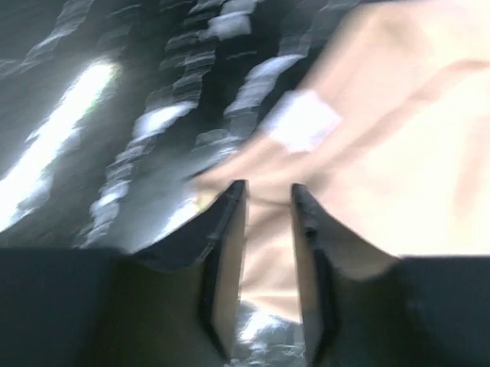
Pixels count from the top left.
How far do the fingertips need to slide left or right to match up with the cloth at (443, 154), in inches? Tell me briefly.
Probably 5.3 inches right.
Determine whether the white care label is positioned to the right of the gripper in the frame. Answer yes or no.
Yes.
What's the approach-axis offset to the cloth at (443, 154) from the fingertips, in inches? Tell me briefly.
The cloth at (443, 154): 3.9 inches.
Tell me how much farther the gripper must advance to line up with the white care label. [inches] Tell me briefly.
The white care label: 3.5 inches.
